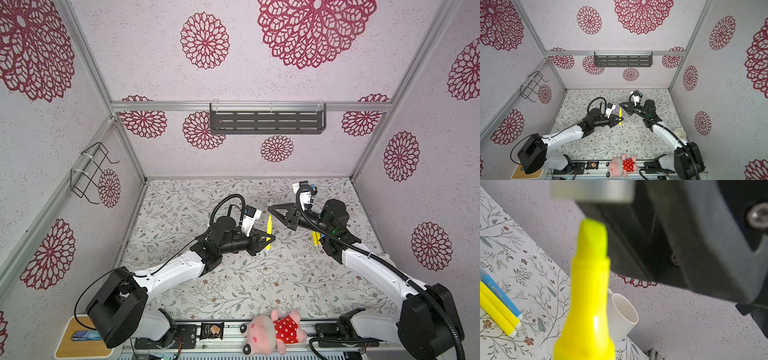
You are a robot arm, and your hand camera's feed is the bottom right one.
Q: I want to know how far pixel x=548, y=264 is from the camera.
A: Somewhere near 565 millimetres.
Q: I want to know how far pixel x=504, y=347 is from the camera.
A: Somewhere near 325 millimetres.
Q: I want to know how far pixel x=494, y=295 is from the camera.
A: Somewhere near 362 millimetres.
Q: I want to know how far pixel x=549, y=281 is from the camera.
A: Somewhere near 521 millimetres.
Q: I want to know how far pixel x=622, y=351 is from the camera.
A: Somewhere near 568 millimetres.
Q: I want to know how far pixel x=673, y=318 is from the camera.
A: Somewhere near 670 millimetres.
